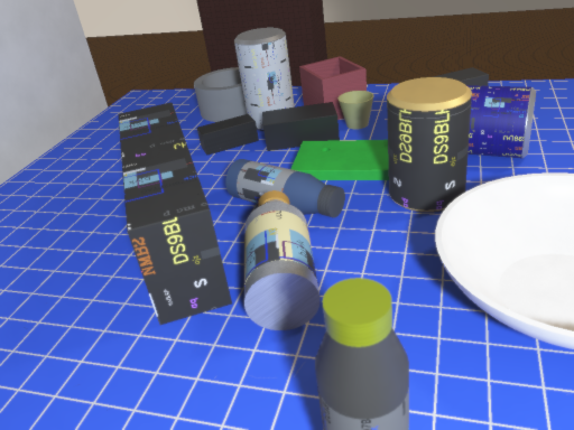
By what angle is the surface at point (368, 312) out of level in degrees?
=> 0
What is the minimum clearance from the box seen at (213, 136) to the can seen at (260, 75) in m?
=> 0.008
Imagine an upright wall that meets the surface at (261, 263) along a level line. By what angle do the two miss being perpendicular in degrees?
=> 24
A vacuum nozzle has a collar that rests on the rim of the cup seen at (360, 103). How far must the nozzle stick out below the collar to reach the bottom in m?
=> 0.036
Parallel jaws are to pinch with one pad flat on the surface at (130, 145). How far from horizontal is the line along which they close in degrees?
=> 90
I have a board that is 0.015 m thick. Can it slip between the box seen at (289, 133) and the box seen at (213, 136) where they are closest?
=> No.
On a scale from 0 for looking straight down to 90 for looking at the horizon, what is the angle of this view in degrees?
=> 58
